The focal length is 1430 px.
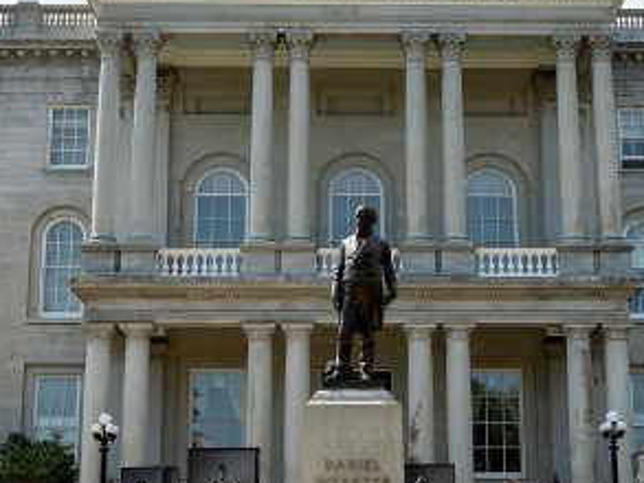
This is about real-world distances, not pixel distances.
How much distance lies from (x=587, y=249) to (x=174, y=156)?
1287 centimetres

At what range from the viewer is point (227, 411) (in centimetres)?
4074

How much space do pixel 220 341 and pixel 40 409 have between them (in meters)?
6.54

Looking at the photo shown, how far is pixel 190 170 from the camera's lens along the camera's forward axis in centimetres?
4273

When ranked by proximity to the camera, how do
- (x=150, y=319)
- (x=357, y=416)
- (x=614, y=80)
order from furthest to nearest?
1. (x=614, y=80)
2. (x=150, y=319)
3. (x=357, y=416)

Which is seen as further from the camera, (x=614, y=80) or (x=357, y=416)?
(x=614, y=80)

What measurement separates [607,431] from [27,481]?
15.7 metres

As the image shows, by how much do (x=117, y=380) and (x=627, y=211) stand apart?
55.1ft

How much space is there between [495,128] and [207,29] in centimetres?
970

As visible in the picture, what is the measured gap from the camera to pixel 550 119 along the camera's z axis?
140 feet

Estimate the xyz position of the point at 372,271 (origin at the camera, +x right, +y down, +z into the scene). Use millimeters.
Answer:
(634, 367, 17850)

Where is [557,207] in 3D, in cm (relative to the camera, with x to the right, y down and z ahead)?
(693, -101, 4188)

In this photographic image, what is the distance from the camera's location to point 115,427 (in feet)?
113

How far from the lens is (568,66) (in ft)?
127

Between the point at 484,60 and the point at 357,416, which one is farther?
the point at 484,60

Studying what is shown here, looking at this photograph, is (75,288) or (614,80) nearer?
(75,288)

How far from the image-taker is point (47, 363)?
43.3m

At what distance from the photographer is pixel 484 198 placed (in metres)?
42.9

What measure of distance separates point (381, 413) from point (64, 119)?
98.9 ft

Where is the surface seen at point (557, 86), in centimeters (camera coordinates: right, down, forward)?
(670, -442, 4039)

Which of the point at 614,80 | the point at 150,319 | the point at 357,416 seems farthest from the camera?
the point at 614,80

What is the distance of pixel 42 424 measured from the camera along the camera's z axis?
43093 mm

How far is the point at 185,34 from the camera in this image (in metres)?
39.1
